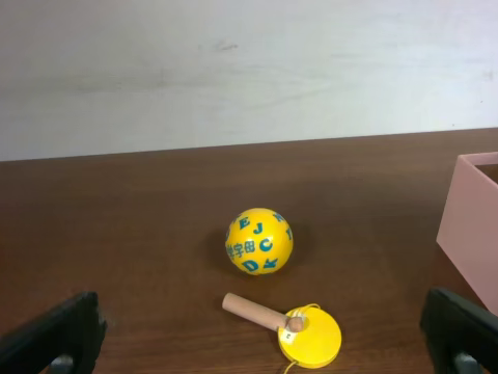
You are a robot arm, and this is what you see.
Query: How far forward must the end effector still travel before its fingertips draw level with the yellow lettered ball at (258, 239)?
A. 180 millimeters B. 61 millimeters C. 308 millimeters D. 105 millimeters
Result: A.
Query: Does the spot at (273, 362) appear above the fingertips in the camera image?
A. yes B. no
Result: B.
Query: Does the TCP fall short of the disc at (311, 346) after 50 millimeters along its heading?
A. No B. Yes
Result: B.
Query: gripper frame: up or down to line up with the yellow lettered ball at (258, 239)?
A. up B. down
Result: B.
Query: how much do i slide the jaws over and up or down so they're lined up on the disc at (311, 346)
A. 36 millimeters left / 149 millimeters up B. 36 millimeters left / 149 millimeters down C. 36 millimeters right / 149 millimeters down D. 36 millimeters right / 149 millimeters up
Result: C.
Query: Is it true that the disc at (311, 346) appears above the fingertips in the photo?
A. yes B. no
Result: B.
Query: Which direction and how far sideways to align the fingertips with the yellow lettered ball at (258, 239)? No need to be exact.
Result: 5 millimeters left
